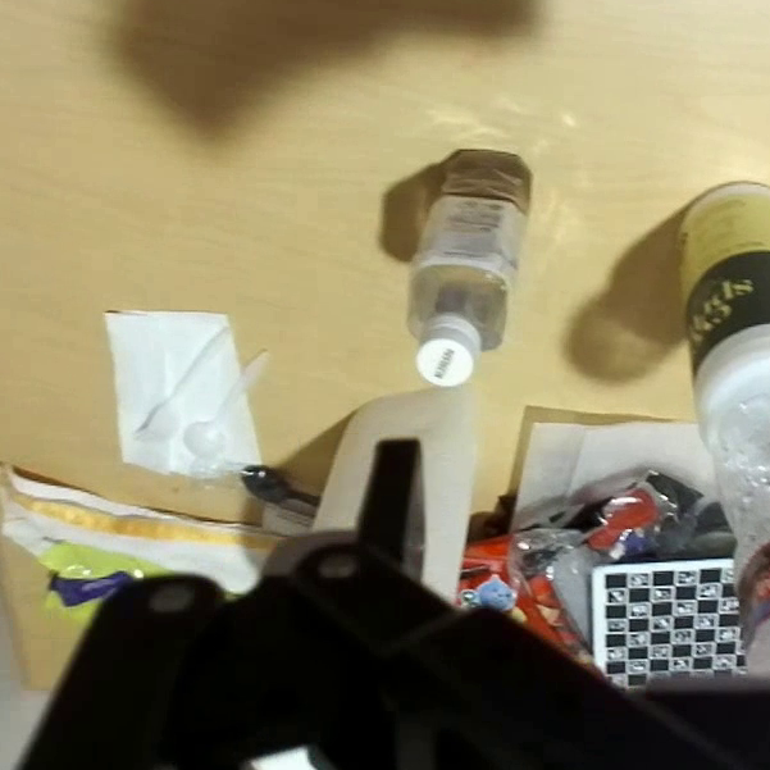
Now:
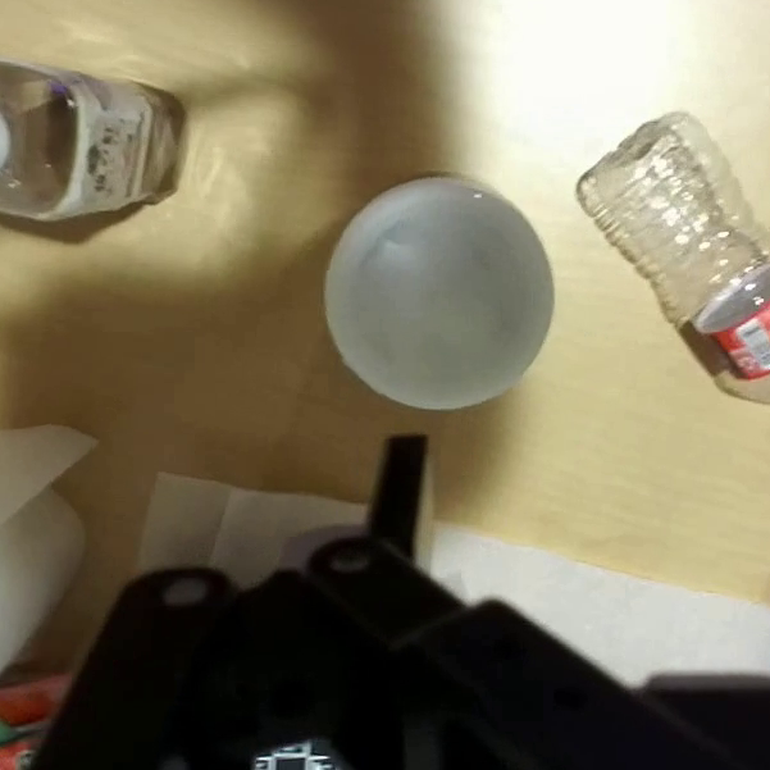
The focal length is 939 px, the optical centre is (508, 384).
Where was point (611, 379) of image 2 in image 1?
out of view
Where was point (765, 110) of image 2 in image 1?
out of view
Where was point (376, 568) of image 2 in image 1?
on the gripper
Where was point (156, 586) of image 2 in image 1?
on the gripper
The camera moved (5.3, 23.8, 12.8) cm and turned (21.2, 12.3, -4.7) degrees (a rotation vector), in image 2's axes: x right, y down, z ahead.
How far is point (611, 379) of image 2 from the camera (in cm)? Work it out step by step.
Same point in image 1: out of view, so can't triangulate
Estimated depth ≈ 57.8 cm
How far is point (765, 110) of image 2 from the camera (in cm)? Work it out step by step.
Same point in image 1: out of view, so can't triangulate
Estimated depth ≈ 54.2 cm
